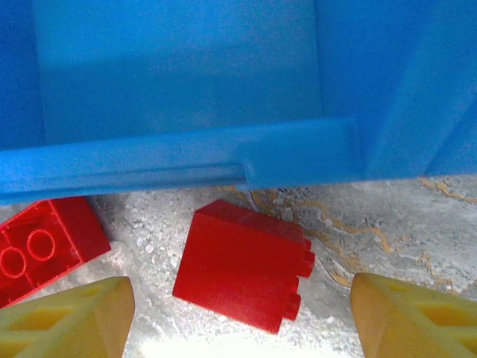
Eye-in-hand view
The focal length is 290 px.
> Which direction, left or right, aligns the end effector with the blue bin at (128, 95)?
Left
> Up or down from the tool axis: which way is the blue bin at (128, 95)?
Up
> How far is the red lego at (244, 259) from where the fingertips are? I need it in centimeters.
1.0 cm
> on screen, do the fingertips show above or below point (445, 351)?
Above
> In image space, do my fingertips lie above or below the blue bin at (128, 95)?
Below
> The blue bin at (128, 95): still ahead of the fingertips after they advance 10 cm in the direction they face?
No
